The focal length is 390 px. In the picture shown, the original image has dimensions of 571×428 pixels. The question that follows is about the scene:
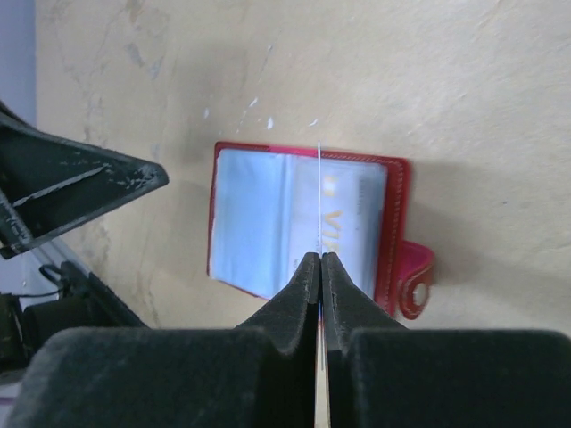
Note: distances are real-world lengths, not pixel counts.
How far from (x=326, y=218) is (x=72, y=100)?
16.19 inches

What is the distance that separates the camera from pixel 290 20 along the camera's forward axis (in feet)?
0.770

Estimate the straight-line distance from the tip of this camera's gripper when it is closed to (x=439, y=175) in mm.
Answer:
75

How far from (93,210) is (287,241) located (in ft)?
0.374

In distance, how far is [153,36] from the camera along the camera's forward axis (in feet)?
1.135

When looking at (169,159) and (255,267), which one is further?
(169,159)

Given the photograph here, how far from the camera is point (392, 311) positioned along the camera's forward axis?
0.644 ft

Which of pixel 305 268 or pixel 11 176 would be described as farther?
pixel 11 176

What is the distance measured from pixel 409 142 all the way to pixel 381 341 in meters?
0.169

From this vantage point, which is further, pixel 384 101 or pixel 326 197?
pixel 326 197

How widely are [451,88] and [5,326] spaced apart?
1.451ft

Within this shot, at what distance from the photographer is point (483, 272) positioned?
6.55 inches

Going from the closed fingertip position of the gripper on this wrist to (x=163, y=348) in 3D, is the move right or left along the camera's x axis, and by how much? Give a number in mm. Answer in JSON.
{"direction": "left", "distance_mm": 24}

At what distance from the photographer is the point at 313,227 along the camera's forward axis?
22.3 cm

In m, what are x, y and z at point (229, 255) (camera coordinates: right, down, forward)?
(-0.039, 0.030, 0.283)

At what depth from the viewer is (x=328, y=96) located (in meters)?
0.219

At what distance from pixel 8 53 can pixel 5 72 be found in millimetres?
26

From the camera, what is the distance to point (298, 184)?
23.0 cm

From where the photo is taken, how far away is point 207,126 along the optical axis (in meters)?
0.302

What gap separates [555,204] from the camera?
0.472ft

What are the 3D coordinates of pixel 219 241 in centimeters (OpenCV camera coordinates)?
(-4.7, 2.0, 29.2)

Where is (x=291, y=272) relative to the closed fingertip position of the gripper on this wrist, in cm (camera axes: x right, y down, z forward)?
(-1.0, 1.8, 9.0)

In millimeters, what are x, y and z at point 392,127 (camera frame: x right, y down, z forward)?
(54, -44, 192)

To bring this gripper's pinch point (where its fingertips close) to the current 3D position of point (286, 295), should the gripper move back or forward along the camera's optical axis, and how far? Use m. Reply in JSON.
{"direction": "back", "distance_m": 0.049}

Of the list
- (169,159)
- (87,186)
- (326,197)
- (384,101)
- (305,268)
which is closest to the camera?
(305,268)

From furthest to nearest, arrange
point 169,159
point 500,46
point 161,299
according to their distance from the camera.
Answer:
1. point 161,299
2. point 169,159
3. point 500,46

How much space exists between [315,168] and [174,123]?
0.165 meters
